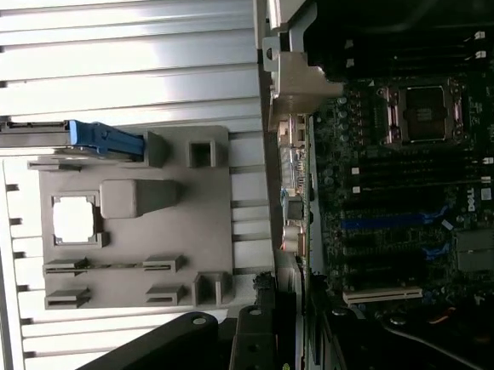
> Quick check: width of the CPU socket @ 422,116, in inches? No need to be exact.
I'd estimate 3 inches.
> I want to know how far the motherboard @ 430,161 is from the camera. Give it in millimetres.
Its depth is about 373 millimetres.
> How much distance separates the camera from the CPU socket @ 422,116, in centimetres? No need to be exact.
37 centimetres from the camera.
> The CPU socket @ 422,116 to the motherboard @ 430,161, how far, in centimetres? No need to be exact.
I'd say 5 centimetres.
